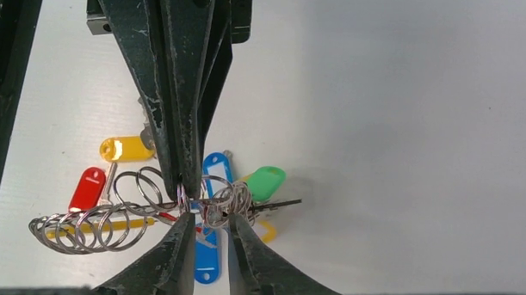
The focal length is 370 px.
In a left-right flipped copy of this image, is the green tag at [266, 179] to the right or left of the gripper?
left
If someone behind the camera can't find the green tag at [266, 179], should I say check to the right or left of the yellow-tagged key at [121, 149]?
right
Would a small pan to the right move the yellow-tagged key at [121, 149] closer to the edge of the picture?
yes
